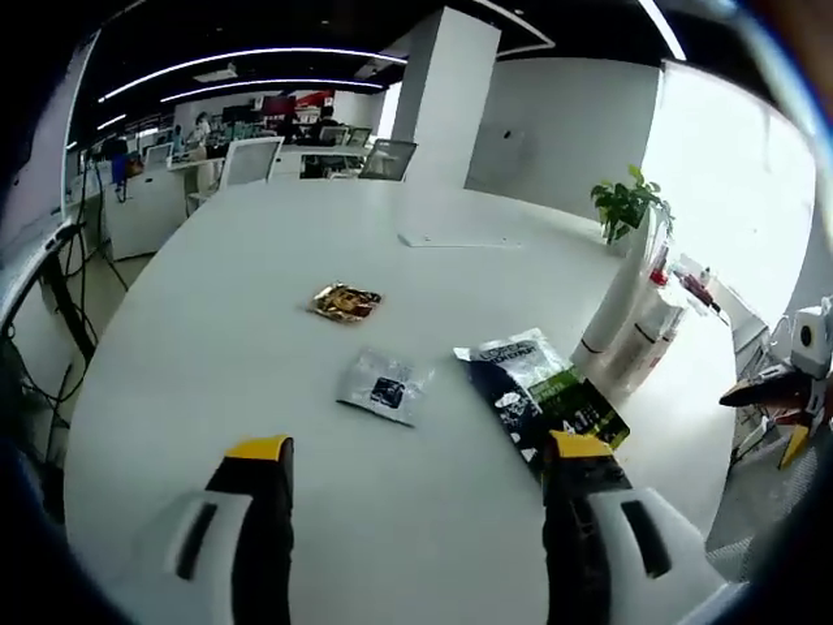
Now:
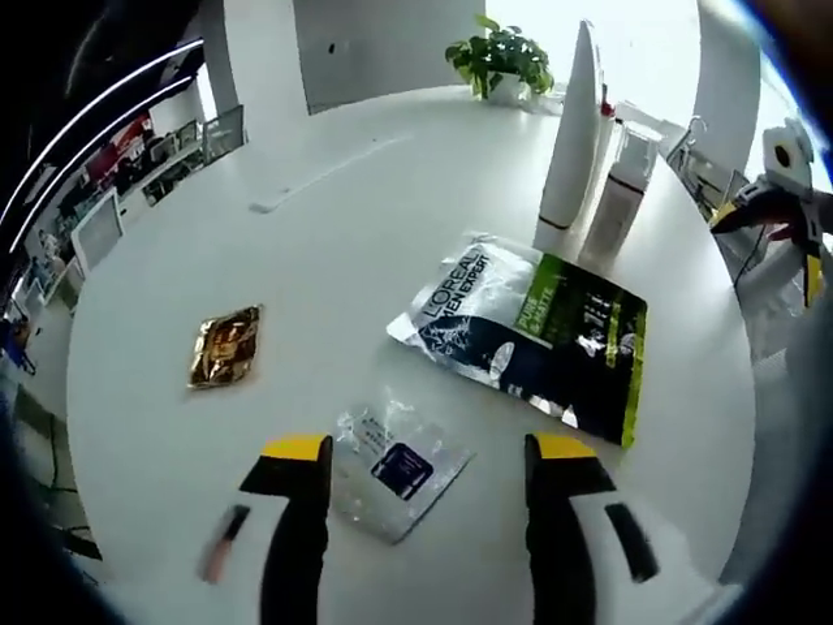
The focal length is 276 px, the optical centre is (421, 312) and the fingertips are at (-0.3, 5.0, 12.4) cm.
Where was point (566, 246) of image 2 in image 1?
[592, 367]
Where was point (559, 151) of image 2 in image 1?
[608, 297]
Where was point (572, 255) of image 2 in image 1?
[593, 375]
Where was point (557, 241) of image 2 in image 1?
[587, 361]
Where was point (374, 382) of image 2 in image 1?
[430, 368]
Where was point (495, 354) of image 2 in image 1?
[505, 395]
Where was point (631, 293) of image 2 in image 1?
[622, 419]
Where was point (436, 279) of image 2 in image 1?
[499, 343]
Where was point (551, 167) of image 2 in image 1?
[600, 307]
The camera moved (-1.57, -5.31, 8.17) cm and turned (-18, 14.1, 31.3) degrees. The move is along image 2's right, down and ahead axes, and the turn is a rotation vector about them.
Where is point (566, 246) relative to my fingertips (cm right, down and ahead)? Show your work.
Match in image 1: (592, 367)
Lens distortion: too large to triangulate
Depth by eye ≈ 18.5 cm
Right of the camera ≈ 11.1 cm
Down from the camera ≈ -5.0 cm
Offset = (right, down, depth) - fingertips = (11.1, -5.0, 18.5) - (-0.3, 5.0, 12.4) = (11.4, -10.0, 6.1) cm
Between the fingers? no
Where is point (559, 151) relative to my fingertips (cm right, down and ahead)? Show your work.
Match in image 1: (608, 297)
Lens distortion: too large to triangulate
Depth by eye ≈ 13.6 cm
Right of the camera ≈ 8.7 cm
Down from the camera ≈ -10.2 cm
Offset = (right, down, depth) - fingertips = (8.7, -10.2, 13.6) - (-0.3, 5.0, 12.4) = (9.0, -15.2, 1.2) cm
Between the fingers? no
